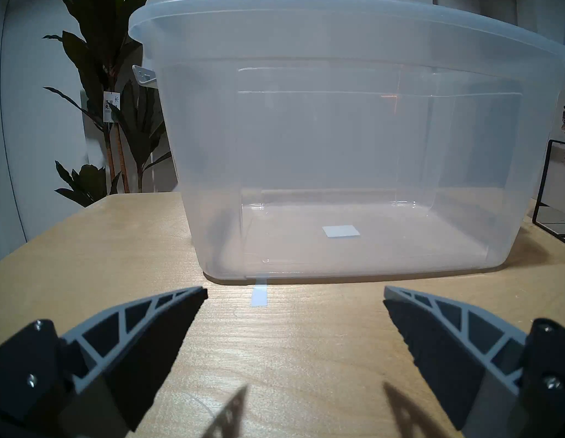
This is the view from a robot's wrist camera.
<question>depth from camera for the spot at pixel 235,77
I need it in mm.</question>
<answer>177</answer>
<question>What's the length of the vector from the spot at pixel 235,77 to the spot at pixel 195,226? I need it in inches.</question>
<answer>5</answer>
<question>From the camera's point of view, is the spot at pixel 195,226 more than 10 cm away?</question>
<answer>yes</answer>
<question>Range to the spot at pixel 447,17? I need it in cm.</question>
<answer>15</answer>
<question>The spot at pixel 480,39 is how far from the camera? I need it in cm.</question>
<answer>16</answer>
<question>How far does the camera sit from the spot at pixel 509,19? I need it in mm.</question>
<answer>1277</answer>
